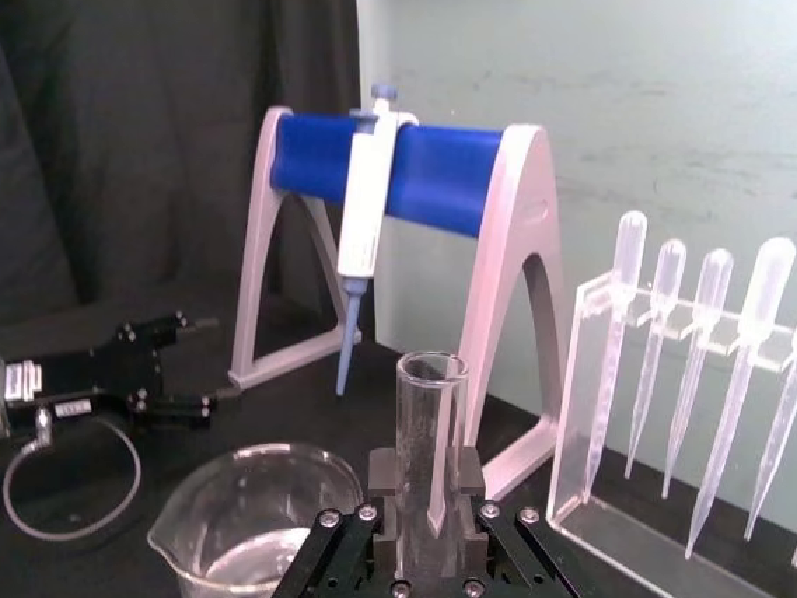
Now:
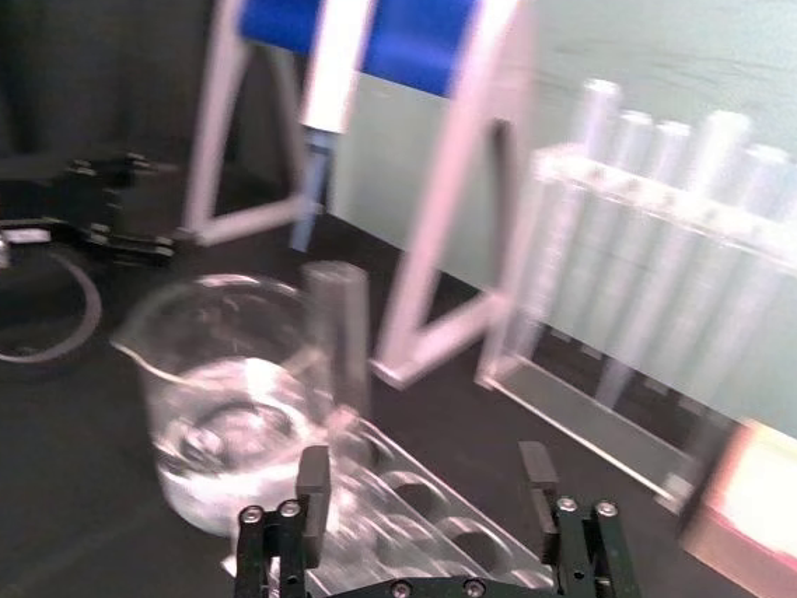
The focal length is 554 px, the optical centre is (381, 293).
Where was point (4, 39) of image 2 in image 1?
[68, 205]
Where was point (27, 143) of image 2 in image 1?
[85, 293]
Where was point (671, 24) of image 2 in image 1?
[695, 126]
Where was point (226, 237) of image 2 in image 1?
[271, 374]
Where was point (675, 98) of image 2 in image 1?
[713, 195]
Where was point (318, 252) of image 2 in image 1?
[362, 384]
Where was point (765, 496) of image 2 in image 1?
out of view
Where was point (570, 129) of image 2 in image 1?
[606, 233]
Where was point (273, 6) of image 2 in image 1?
[302, 160]
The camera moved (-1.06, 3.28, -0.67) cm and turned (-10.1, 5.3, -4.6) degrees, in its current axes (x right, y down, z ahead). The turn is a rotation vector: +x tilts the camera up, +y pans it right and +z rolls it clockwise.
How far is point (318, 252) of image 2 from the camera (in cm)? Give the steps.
In image 1: (362, 384)
Lens distortion: small
Corrected for the turn = (362, 384) rotated by (10.1, -5.3, 4.6) degrees = (308, 282)
Disparity in y = 282 - 252 = 30 px
Pixels from centre = 282 - 293 = -11 px
Depth = (focal length · move down - pixels from centre · move ahead) / disparity = (554 · 3.28 - (-11) · (-0.67)) / 30 = (1817.12 - 7.37) / 30 = 1809.75 / 30 = 60.3 cm
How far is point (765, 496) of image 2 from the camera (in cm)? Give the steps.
In image 1: out of view, so can't triangulate
Estimated depth ≈ 30.5 cm
